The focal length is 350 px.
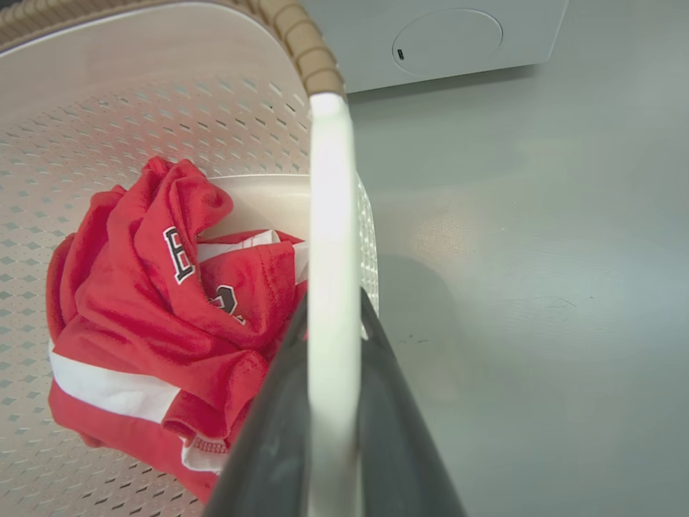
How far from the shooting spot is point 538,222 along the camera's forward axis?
242 mm

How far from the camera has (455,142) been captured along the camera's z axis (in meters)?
0.266

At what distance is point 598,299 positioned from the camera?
0.224 metres

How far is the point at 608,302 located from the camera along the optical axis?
0.729ft

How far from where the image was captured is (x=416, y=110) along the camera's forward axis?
279 millimetres

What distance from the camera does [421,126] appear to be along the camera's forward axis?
0.277 metres

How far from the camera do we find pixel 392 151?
11.00 inches

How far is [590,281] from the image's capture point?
0.228m
